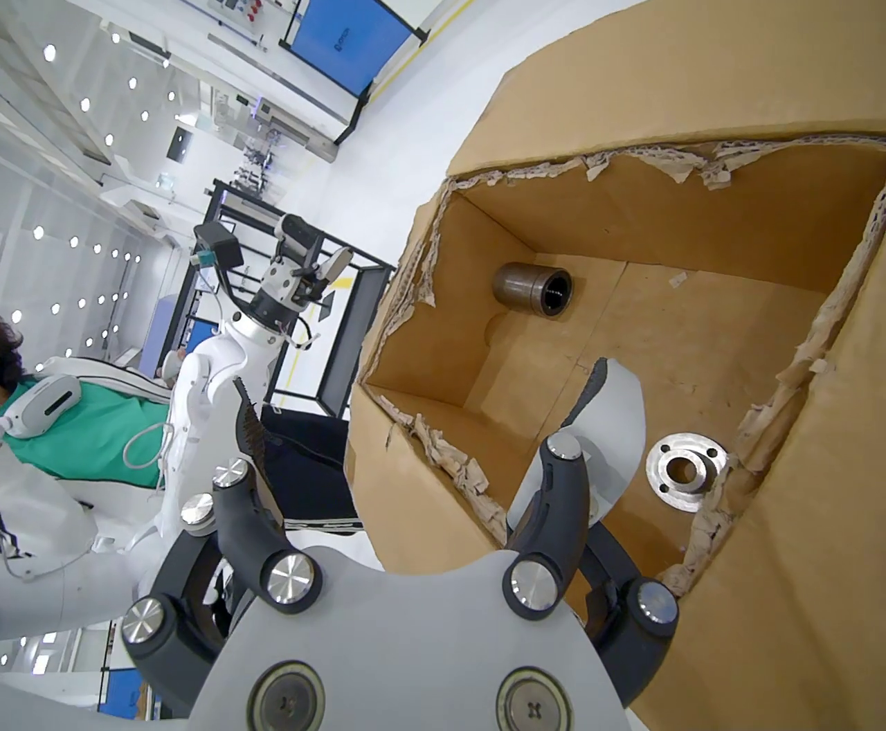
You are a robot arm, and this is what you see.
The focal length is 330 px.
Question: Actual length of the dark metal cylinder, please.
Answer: Probably 0.092 meters.

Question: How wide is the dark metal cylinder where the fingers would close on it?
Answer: Just about 0.054 meters.

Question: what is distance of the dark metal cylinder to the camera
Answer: 0.351 meters.

